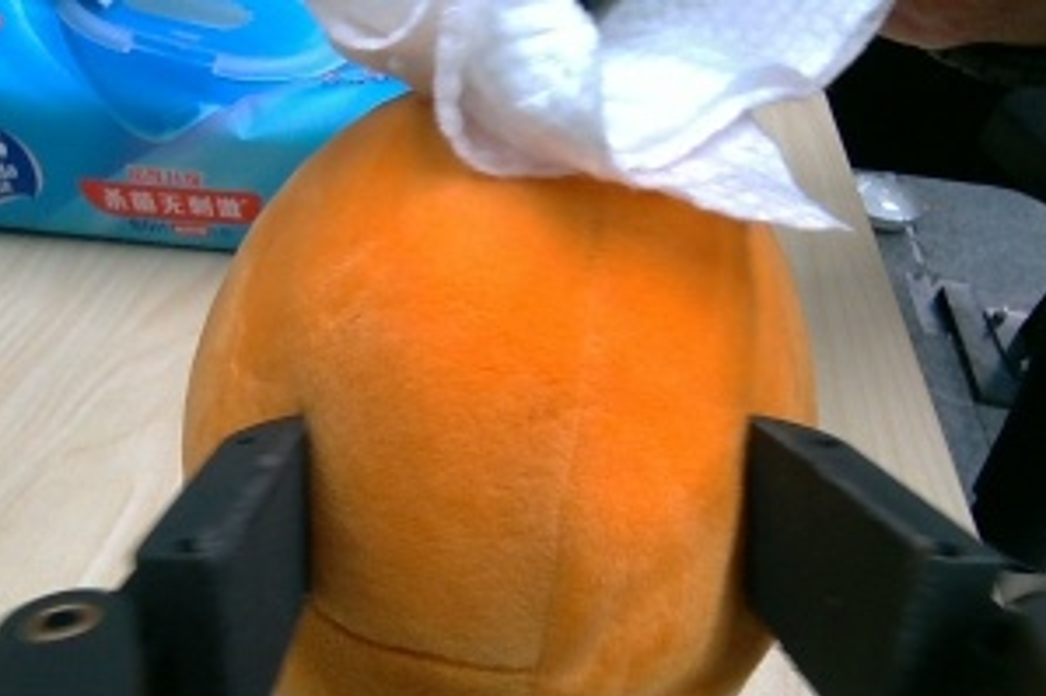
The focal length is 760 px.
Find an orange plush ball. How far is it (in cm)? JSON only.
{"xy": [526, 341], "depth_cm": 8.4}
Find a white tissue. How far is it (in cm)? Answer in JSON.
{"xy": [652, 106], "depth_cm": 9.1}
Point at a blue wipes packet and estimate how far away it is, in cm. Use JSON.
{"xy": [96, 117], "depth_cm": 23.9}
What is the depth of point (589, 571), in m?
0.083
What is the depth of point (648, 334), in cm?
8.9
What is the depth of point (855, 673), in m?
0.075
